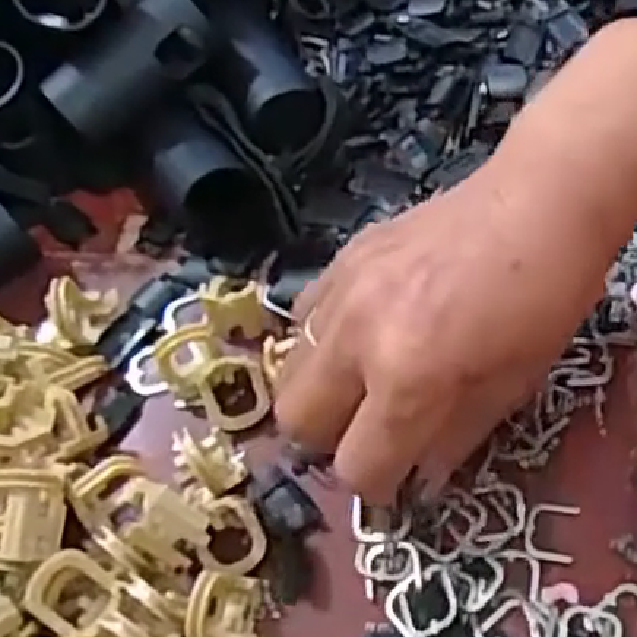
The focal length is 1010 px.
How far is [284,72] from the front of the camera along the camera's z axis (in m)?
0.380

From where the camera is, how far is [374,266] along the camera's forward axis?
28.6cm

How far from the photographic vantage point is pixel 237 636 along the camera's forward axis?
1.037 feet

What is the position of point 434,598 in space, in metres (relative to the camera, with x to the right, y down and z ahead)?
(0.036, 0.085, 0.305)

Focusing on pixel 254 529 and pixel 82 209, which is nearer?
pixel 254 529

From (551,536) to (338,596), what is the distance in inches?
2.73

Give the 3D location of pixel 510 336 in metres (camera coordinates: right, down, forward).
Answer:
(0.053, 0.005, 0.273)

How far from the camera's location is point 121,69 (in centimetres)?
37.0

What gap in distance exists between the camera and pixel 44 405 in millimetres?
350

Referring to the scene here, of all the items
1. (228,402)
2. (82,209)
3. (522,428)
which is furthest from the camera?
(82,209)

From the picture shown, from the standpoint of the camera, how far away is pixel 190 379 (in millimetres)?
361

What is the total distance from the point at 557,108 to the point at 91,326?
0.636 feet

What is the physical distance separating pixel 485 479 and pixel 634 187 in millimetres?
107

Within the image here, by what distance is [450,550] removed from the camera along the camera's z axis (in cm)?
31.2

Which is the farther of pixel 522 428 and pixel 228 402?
pixel 228 402

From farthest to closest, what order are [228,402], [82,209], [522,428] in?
[82,209] > [228,402] > [522,428]

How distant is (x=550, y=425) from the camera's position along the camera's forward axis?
1.066ft

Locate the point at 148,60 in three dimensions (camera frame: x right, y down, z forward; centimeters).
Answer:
(-5.8, -9.1, 37.0)

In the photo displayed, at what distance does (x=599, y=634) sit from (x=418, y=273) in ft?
0.393

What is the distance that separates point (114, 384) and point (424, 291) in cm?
14.6

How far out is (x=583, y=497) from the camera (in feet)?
1.026

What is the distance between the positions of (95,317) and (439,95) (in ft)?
0.499
